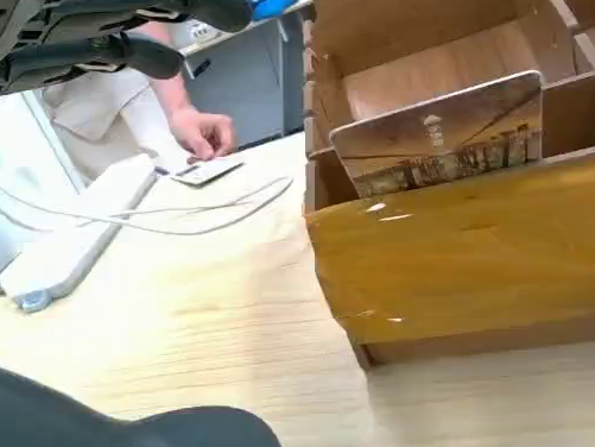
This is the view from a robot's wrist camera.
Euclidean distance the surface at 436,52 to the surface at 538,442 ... 7.5 inches
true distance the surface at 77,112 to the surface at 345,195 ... 28.9 inches
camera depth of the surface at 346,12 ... 10.6 inches
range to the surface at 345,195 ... 7.2 inches
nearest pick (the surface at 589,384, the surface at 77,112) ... the surface at 589,384
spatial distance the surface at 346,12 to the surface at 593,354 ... 7.6 inches
